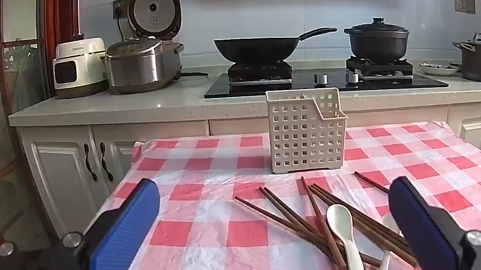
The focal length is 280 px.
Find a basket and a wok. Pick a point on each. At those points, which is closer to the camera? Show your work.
Basket: pixel (306, 120), depth ≈ 49.9 cm
Wok: pixel (247, 51), depth ≈ 89.4 cm
Comparison: 49.9 < 89.4
Closer: basket
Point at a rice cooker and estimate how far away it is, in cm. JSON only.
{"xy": [79, 68], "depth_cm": 85.8}
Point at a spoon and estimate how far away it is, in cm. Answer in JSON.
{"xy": [339, 218], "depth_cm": 36.1}
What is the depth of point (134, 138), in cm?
72.3
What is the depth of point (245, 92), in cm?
80.3
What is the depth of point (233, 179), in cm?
51.0
